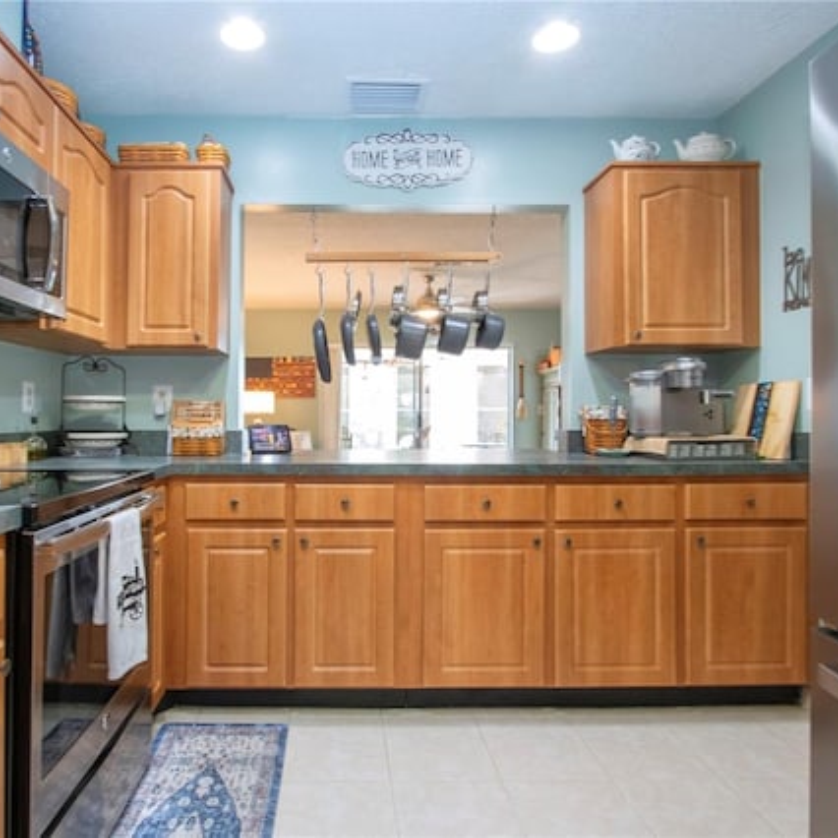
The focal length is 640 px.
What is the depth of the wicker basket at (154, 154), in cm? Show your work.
Edges: (117, 153), (190, 152)
Real size ≈ 29.1 cm
Size in pixels = √((190 - 117)² + (153 - 152)²) = 73 px
Depth = focal length × real size / size in pixels = 640 × 29.1 / 73 = 255.1 cm
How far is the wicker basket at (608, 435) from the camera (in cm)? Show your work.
Edges: (583, 435), (627, 435)
Real size ≈ 19.8 cm
Size in pixels = 627 - 583 = 44 px
Depth = focal length × real size / size in pixels = 640 × 19.8 / 44 = 288.0 cm
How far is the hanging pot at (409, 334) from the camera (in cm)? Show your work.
Edges: (411, 313), (411, 360)
Real size ≈ 21.9 cm
Size in pixels = 360 - 313 = 47 px
Depth = focal length × real size / size in pixels = 640 × 21.9 / 47 = 298.2 cm
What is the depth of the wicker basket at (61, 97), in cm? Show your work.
Edges: (43, 77), (79, 116)
Real size ≈ 17.6 cm
Size in pixels = √((79 - 43)² + (116 - 77)²) = 53 px
Depth = focal length × real size / size in pixels = 640 × 17.6 / 53 = 212.5 cm
